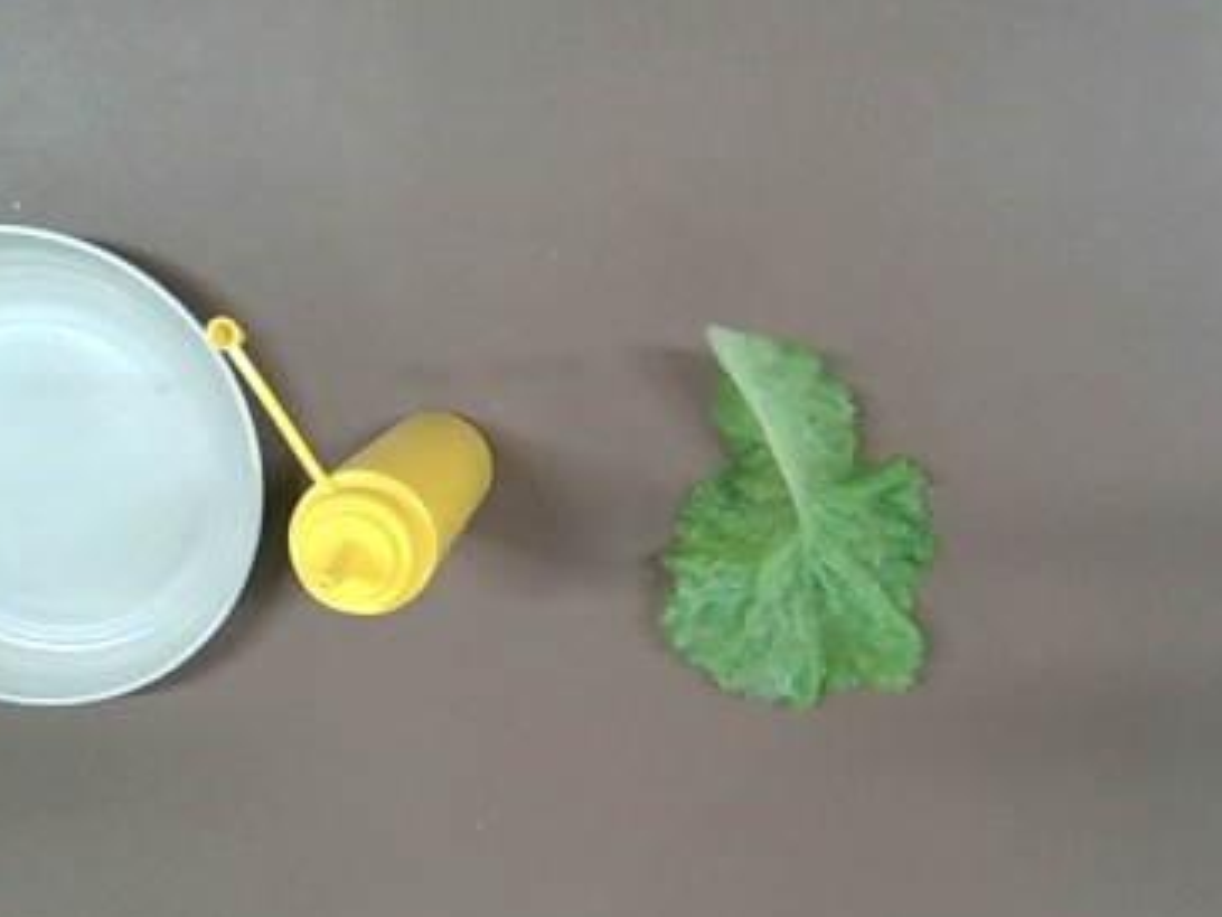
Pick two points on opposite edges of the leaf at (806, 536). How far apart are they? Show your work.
Physical size ≈ 13.8 cm
Edge pixels: (773, 701), (838, 385)
Size in the image = √((838 − 773)² + (701 − 385)²) = 323 px
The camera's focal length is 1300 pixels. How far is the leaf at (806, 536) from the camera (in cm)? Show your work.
Depth = focal length × physical size ÷ size in the image = 1300 × 13.8 ÷ 323 = 55.5 cm
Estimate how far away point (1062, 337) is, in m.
0.533
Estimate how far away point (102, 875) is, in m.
0.592
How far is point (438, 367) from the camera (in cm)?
53.9
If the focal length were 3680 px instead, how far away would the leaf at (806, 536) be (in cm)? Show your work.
Depth = focal length × physical size ÷ size in the image = 3680 × 13.8 ÷ 323 = 157.2 cm
